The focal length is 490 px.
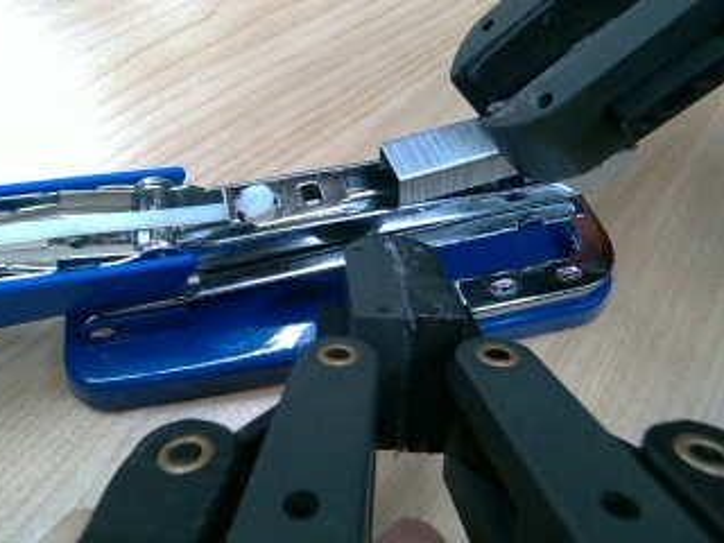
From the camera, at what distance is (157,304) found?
0.321 feet

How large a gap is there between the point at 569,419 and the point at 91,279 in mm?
78

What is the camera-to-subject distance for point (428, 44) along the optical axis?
7.79 inches

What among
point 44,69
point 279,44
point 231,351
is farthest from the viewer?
point 279,44

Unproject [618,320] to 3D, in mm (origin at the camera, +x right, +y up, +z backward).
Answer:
(68, -13, -134)

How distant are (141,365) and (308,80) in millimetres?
120

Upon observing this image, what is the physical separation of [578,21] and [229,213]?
0.264 ft

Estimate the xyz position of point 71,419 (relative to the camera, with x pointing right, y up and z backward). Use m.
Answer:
(-0.062, -0.032, -0.101)

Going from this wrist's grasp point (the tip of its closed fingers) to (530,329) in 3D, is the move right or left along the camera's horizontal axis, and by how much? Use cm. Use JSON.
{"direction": "right", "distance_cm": 3.8}

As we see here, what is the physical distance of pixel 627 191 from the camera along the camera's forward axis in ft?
0.54

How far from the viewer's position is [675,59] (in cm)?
8.2

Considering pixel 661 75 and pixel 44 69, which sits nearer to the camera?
pixel 661 75

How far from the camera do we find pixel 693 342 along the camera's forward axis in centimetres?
13.3

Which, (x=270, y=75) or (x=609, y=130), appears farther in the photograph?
(x=270, y=75)

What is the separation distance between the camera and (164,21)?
7.32 inches

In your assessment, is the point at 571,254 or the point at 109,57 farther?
the point at 109,57

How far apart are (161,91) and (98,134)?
28 mm

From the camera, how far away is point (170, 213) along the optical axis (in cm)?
9.5

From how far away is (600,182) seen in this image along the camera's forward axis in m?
0.12

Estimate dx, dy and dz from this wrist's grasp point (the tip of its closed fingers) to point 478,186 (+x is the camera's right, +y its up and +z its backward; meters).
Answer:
(0.023, 0.027, -0.002)

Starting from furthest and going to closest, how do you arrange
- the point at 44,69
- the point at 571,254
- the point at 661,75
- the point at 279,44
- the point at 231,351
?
the point at 279,44 → the point at 44,69 → the point at 571,254 → the point at 231,351 → the point at 661,75

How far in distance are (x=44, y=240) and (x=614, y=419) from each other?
0.421ft

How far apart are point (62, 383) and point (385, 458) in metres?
0.07

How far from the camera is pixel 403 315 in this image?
0.209ft

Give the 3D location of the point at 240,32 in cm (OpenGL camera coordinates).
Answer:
(-4.7, 9.3, -18.8)

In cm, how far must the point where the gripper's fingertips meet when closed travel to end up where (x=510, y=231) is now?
3.8

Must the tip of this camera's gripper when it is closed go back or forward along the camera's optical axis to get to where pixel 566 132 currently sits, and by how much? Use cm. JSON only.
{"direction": "back", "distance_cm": 2.6}
